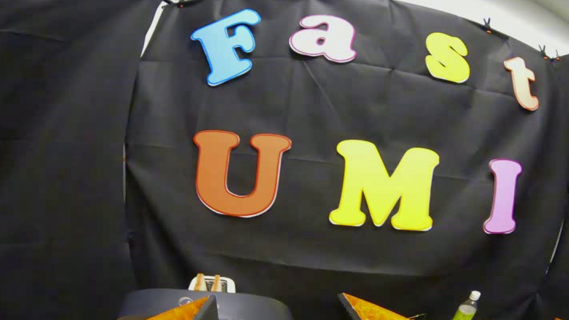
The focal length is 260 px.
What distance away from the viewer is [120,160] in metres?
0.742

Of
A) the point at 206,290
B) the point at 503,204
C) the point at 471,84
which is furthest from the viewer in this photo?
the point at 471,84

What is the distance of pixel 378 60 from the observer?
0.750 meters

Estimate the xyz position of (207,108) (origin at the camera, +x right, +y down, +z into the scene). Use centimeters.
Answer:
(-25.6, -20.3, 82.0)

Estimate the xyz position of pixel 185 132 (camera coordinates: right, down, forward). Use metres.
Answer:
(-0.334, -0.114, 0.817)

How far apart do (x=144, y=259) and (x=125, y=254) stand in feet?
0.273

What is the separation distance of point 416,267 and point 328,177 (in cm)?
44.0

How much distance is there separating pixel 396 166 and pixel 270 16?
2.466ft

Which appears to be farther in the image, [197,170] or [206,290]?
[197,170]

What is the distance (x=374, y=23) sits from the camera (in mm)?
757

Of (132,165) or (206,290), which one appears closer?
(206,290)

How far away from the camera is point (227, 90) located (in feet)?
2.686

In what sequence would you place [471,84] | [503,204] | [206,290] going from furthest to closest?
[471,84]
[503,204]
[206,290]

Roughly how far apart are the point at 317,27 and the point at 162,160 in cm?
74.9

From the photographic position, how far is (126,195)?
764 millimetres

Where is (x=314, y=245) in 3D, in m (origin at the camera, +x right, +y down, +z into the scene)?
(0.090, 0.292, 0.728)

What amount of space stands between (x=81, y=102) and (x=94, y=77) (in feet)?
0.353

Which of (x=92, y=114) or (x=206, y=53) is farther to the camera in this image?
(x=206, y=53)

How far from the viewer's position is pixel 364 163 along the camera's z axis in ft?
2.427

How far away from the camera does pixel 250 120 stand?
31.55 inches

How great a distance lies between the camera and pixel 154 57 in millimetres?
820

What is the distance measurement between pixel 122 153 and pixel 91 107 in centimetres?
21.9

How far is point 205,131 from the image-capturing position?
811 mm
